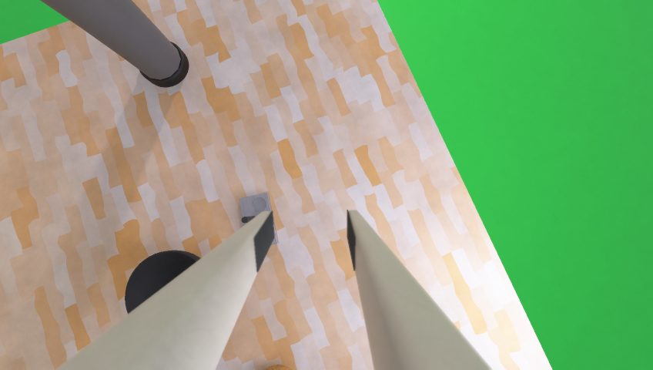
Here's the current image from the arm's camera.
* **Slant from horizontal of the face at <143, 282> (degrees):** 68°
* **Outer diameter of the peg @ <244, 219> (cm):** 1.0 centimetres
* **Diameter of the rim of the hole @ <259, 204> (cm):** 2.8 centimetres
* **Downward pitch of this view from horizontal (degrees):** 84°
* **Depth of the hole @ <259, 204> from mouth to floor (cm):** 0.7 centimetres
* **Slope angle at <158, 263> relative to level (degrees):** 64°
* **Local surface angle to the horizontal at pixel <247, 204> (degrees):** 1°
